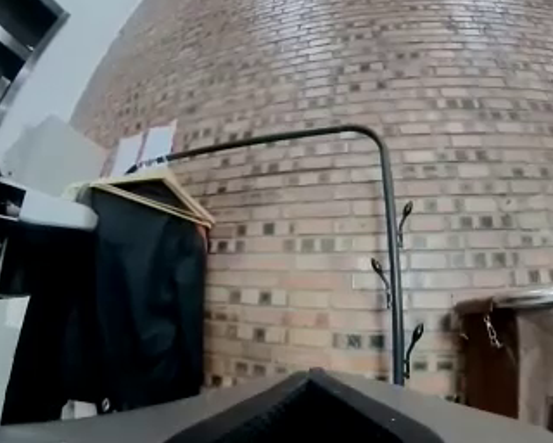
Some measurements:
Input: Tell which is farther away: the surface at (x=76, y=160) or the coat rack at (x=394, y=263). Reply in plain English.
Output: The farther one is the surface at (x=76, y=160).
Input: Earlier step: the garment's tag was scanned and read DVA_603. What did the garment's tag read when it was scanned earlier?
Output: The tag read DVA_603.
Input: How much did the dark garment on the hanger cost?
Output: Can't tell from the photo
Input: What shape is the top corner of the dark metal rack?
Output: A rounded bend
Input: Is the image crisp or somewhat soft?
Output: The image is somewhat soft, with fine details looking a little blurry.
